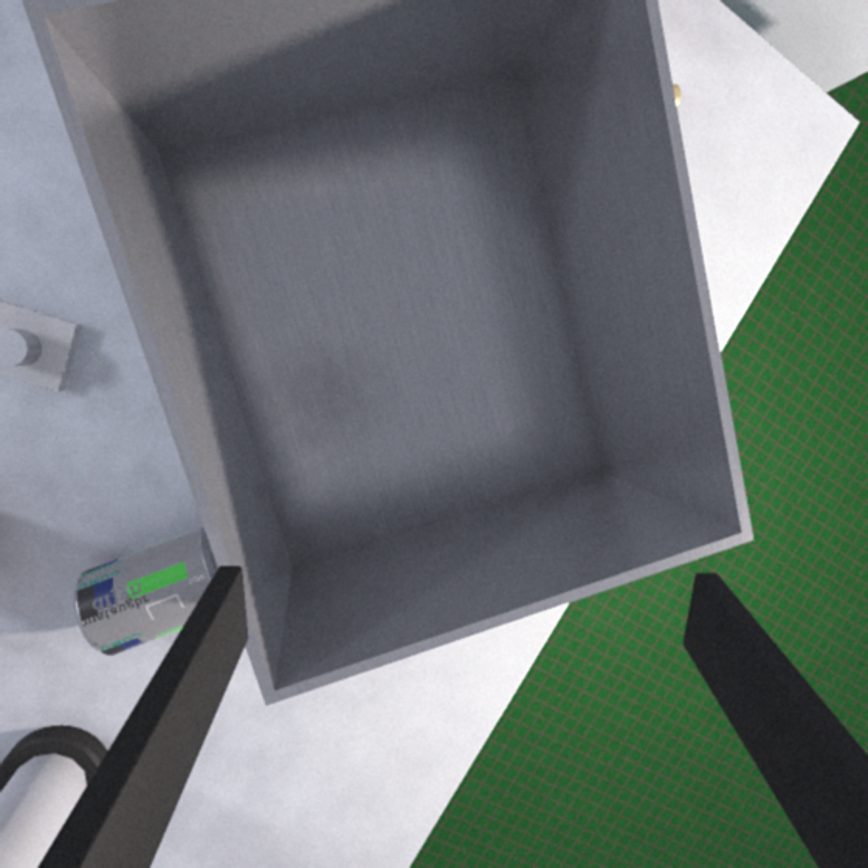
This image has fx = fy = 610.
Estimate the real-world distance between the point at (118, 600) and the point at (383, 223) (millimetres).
Around 379 millimeters.
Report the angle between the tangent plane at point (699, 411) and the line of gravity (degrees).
Around 0 deg.
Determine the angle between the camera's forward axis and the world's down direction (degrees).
Around 13 deg.
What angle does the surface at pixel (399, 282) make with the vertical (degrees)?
Around 90 deg.
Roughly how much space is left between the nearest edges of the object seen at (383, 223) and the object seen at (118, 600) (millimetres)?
Around 39 millimeters.
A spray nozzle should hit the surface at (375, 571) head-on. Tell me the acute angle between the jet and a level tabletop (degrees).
Around 0 deg.
